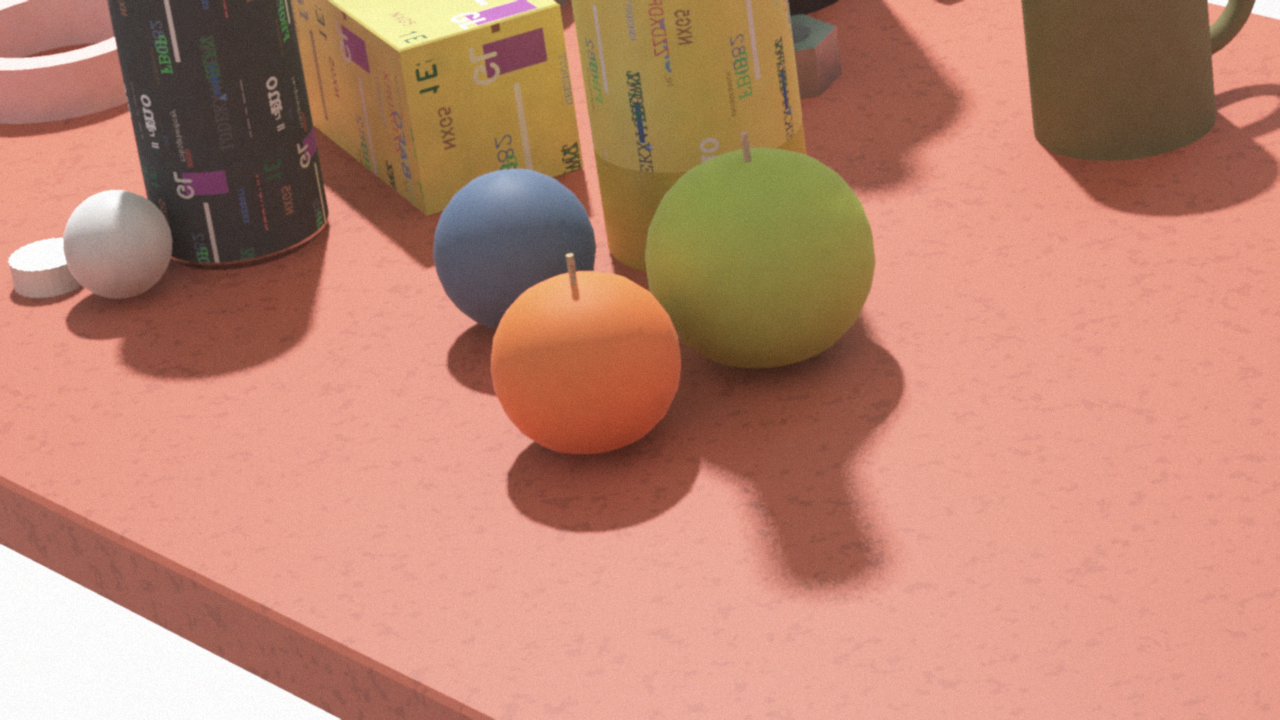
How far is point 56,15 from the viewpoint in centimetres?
169.8

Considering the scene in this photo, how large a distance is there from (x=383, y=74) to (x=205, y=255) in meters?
0.10

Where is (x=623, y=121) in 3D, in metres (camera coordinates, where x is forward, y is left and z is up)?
(1.385, 0.006, 0.084)

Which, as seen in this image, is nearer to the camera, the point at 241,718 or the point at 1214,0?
the point at 241,718

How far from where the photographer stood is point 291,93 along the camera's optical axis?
1446 millimetres

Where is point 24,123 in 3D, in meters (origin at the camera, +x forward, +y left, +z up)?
(1.626, 0.254, 0.098)

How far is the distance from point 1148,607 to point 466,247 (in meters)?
0.31

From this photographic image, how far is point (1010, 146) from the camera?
146.9 cm

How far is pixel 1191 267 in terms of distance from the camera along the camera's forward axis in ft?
4.44

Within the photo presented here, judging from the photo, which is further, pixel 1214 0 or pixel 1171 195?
pixel 1214 0

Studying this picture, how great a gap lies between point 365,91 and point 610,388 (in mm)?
291

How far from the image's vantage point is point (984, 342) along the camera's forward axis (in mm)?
1322

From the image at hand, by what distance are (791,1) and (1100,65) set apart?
21.8 centimetres

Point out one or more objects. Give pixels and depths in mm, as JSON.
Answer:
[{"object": "ball", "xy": [117, 244], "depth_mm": 1425}]

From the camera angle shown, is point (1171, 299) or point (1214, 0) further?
point (1214, 0)

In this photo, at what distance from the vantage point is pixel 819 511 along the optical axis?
1.23 metres

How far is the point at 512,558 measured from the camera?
1.23m

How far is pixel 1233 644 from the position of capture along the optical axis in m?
1.12
